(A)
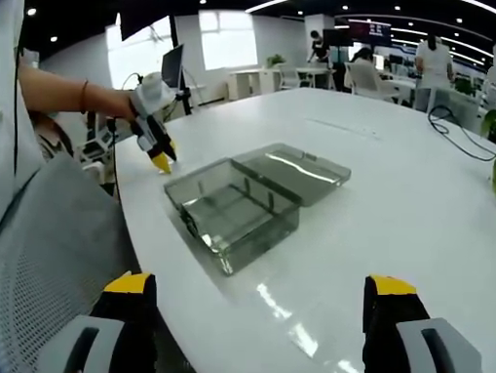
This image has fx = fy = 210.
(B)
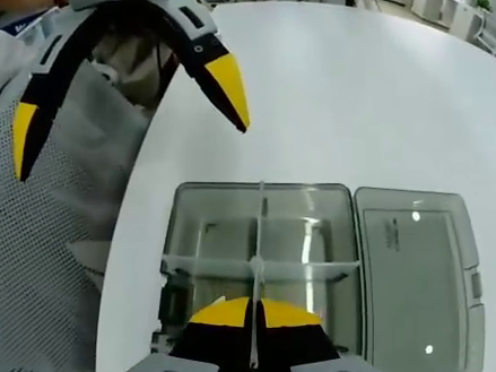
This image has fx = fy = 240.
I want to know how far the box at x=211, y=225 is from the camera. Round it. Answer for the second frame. 8 inches
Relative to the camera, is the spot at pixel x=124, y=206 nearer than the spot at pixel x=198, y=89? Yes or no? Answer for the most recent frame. yes
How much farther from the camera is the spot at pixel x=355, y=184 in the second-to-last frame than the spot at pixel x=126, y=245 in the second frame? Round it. 5 inches
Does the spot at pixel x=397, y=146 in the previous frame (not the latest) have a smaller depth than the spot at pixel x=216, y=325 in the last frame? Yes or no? no
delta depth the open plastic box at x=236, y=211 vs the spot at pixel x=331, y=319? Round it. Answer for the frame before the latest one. 6 inches
